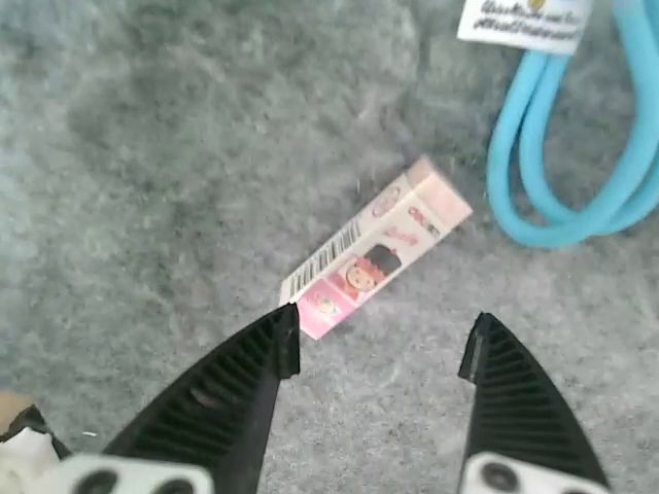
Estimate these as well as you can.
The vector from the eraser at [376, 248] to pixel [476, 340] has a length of 3.4 centimetres.
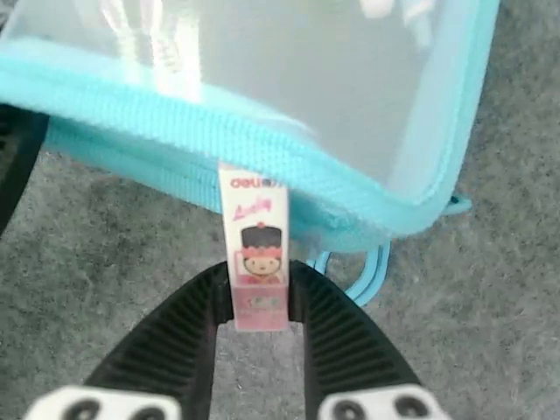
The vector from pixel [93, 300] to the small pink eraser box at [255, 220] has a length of 17.4 centimetres.
